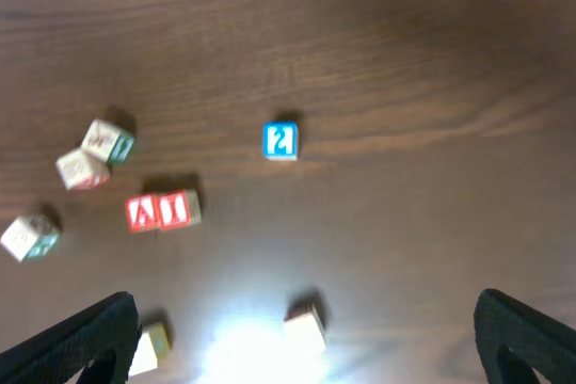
**Question:** If a tag for the gripper must sit beside it facing away from the cube at [84, 172], should it go on the gripper's right or left side?
**Answer:** right

**Question:** To slide the cube at [84, 172] away from the centre of the photo, which side of it should you push on, right or left?
**Answer:** right

**Question:** To push the block at [108, 142] off the farther of the photo's left and right edges, which side of it do I poke, right or left?
**Answer:** left

**Question:** From the camera's view, which side of the gripper is the block at [108, 142] not on, right or left?
**Answer:** right

